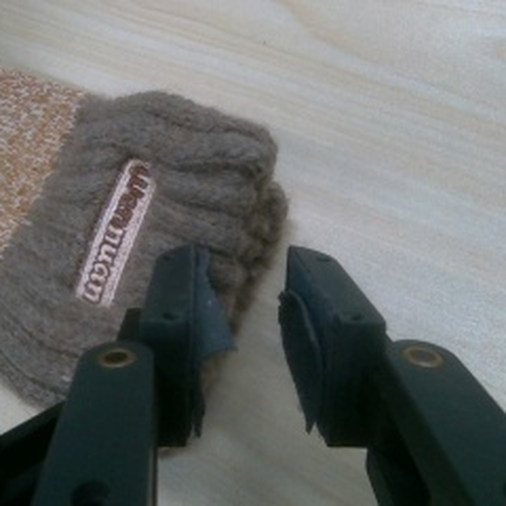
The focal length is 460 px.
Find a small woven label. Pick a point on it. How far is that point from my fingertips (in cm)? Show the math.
Where the fingertips would meet: pixel (235, 279), depth: about 11.2 cm
Small woven label: pixel (117, 226), depth: about 11.4 cm
Forward = object depth - fingertip depth = 11.4 - 11.2 = 0.2 cm
Right of the fingertips: about -2.9 cm
Down from the fingertips: about -1.3 cm
Straight-line distance = sqrt(forward^2 + right^2 + down^2) = sqrt(0.2^2 + (-2.9)^2 + (-1.3)^2) = 3.2 cm
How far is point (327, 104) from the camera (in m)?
0.150
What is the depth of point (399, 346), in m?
0.072
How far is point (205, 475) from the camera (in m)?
0.134
